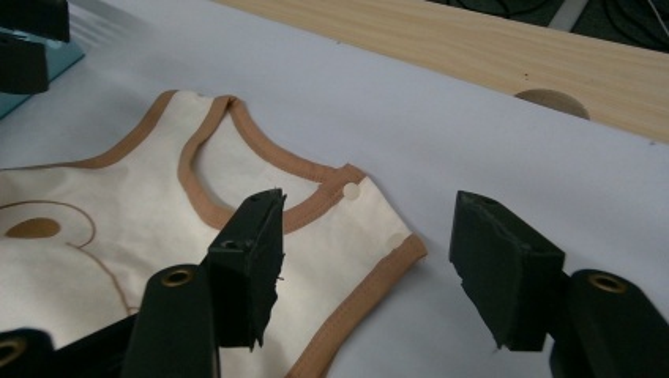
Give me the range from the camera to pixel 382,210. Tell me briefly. Approximately 18 cm.
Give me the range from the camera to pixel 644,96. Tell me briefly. Approximately 21 cm.
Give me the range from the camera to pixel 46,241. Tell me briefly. Approximately 21 cm.
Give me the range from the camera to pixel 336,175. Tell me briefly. Approximately 19 cm.
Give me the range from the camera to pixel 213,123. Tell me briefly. Approximately 23 cm.
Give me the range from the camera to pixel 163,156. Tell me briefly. Approximately 23 cm.
